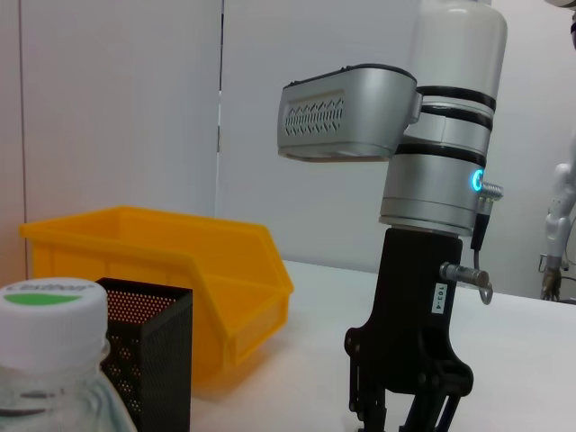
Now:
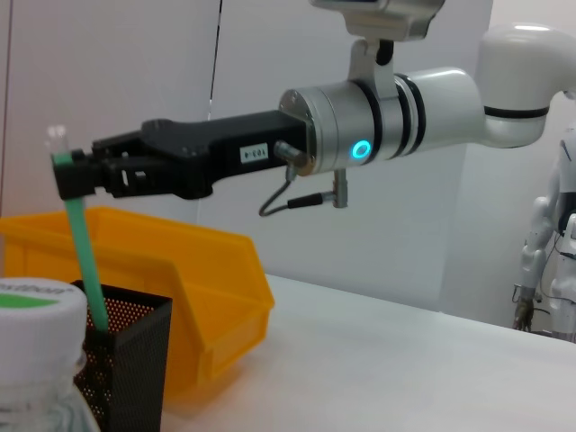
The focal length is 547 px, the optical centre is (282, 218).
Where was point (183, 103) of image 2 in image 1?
[192, 99]
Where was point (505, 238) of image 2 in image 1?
[527, 208]
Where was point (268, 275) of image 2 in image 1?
[286, 261]
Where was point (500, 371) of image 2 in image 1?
[521, 340]
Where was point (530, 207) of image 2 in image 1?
[550, 175]
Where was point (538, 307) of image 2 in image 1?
[565, 275]
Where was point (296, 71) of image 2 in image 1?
[301, 58]
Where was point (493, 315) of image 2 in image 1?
[520, 286]
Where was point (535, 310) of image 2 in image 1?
[563, 278]
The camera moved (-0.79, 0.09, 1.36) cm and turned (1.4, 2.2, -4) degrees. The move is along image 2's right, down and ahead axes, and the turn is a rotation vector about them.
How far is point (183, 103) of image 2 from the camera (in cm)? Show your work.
In image 1: (192, 99)
Lens distortion: small
Without the rotation = (192, 99) rotated by (-1.4, -2.2, 4) degrees = (179, 105)
Disparity in x = 179 − 183 = -4 px, too small to triangulate
Depth by eye ≈ 82.3 cm
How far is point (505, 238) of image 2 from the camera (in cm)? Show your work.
In image 1: (527, 208)
Lens distortion: small
Without the rotation = (527, 208) rotated by (-1.4, -2.2, 4) degrees = (502, 238)
Disparity in x = 502 − 505 = -3 px, too small to triangulate
Depth by eye ≈ 255.1 cm
